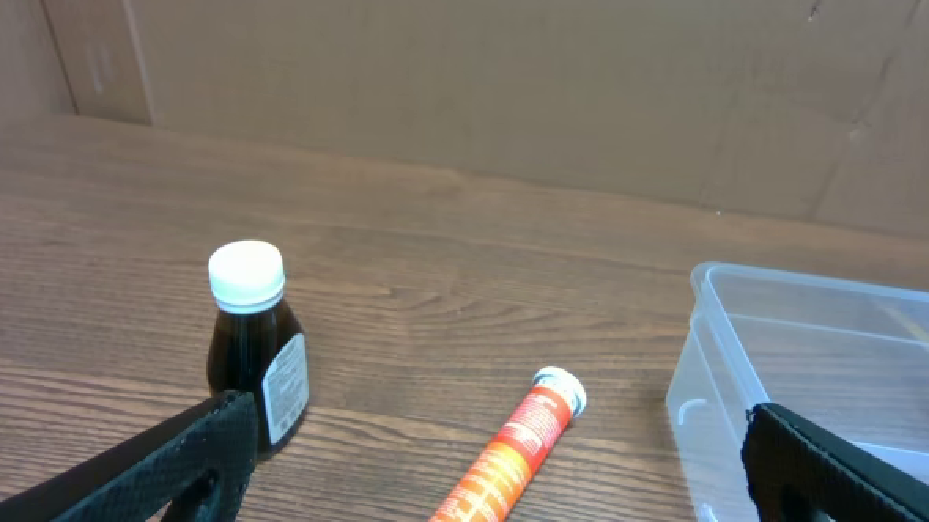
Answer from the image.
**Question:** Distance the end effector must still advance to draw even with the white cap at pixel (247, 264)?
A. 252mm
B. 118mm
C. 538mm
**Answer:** B.

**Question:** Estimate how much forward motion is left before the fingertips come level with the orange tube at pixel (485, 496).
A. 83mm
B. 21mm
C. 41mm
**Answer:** A.

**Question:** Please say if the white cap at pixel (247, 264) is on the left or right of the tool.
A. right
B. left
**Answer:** B.

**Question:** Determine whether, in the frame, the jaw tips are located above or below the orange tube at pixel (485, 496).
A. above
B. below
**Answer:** A.

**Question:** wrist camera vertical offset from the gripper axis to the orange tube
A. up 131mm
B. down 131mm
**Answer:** B.

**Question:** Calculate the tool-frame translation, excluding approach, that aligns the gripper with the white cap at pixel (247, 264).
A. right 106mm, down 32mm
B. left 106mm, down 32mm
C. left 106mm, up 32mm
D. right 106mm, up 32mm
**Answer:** B.

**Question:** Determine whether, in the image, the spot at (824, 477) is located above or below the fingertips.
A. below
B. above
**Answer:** A.

